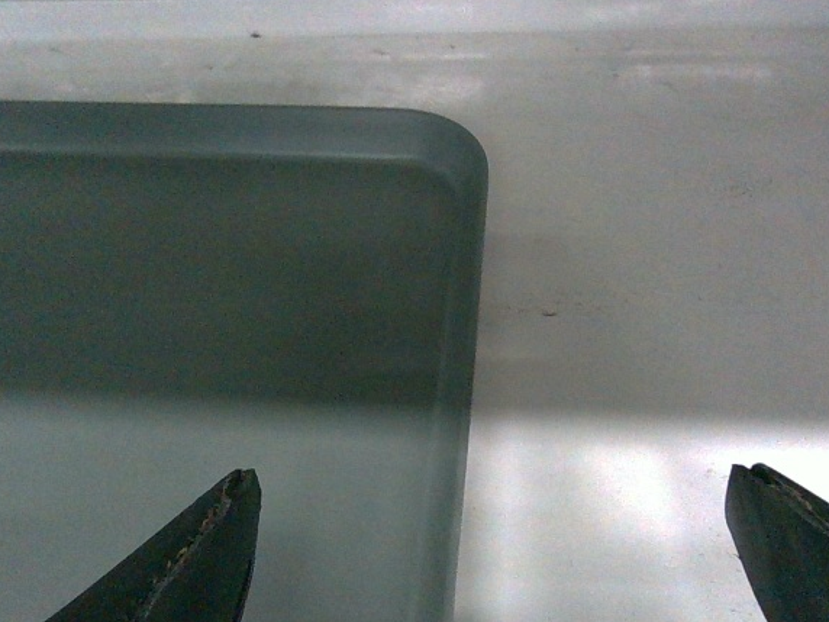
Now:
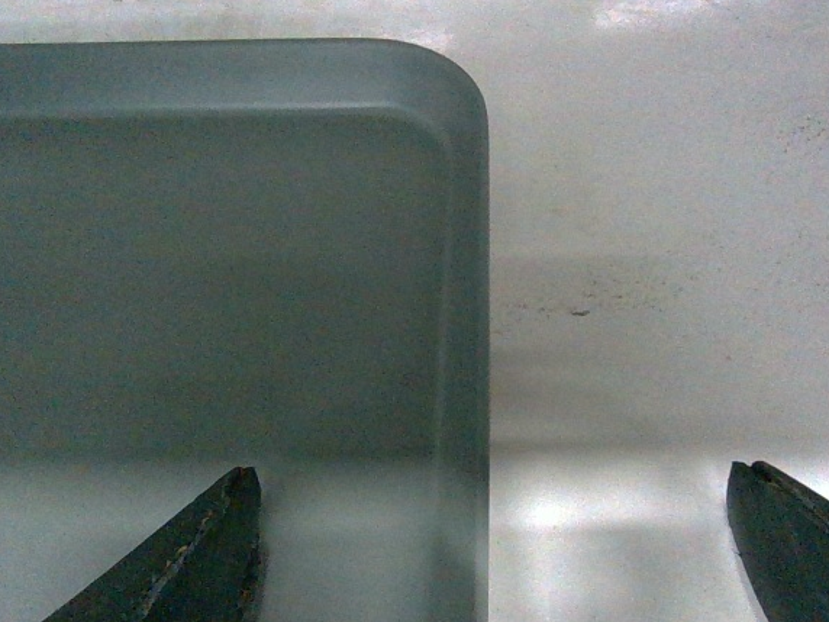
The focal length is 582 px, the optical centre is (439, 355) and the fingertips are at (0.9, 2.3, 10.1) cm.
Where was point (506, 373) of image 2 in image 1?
[489, 357]
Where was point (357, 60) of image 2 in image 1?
[392, 124]
